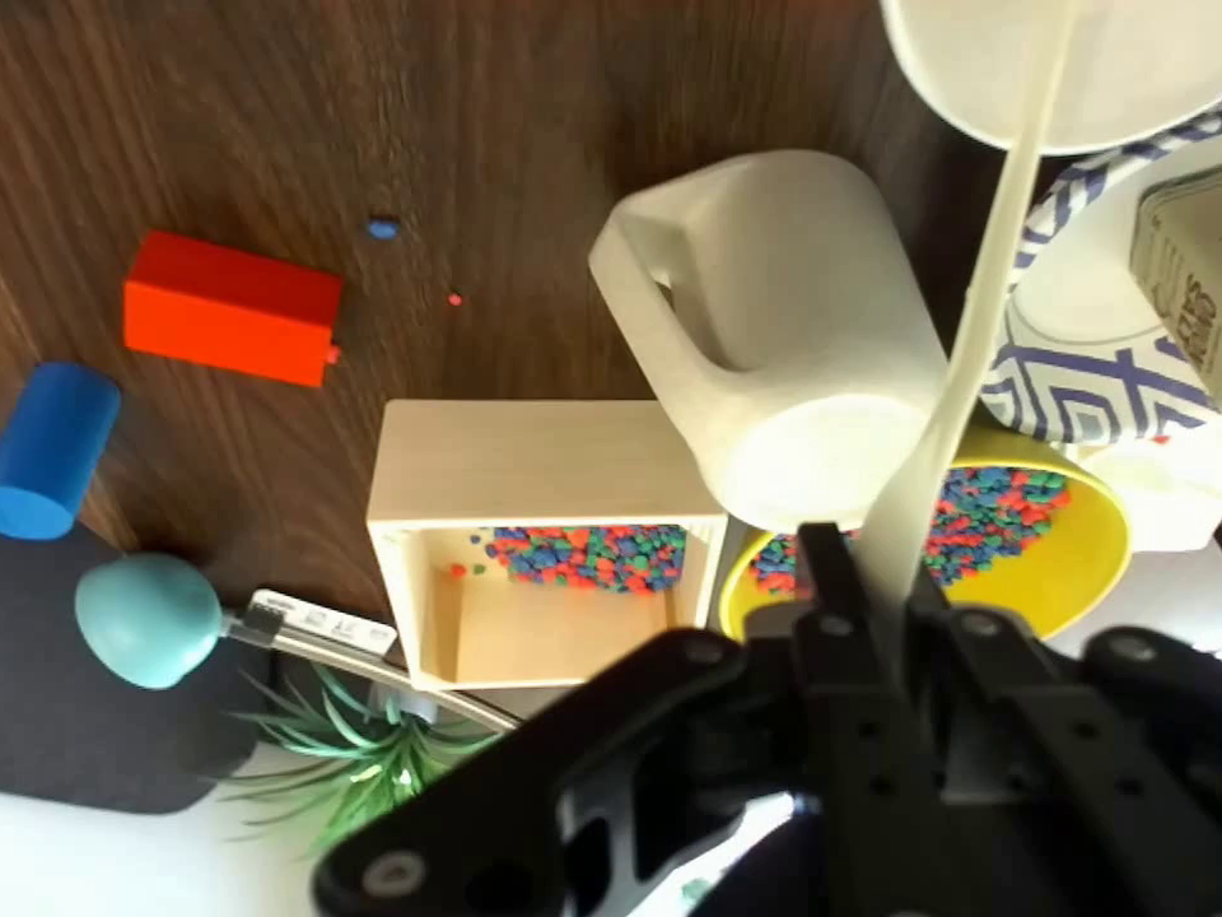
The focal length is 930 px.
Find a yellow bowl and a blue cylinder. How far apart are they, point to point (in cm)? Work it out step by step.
Yellow bowl: at (1080, 548), depth ~ 44.4 cm
Blue cylinder: at (46, 450), depth ~ 33.2 cm
Gap across the image ~ 41.6 cm
Depth gap = 44.4 - 33.2 = 11.2 cm
Total distance = sqrt(gap across the image**2 + depth gap**2) = sqrt(41.6**2 + 11.2**2) = 43.1 cm
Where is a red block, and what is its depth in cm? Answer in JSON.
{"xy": [236, 310], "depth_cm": 30.5}
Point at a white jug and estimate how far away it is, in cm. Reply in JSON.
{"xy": [788, 293], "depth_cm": 26.8}
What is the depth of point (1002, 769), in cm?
10.4
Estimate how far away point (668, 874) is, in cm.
11.3
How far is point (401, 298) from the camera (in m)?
0.345
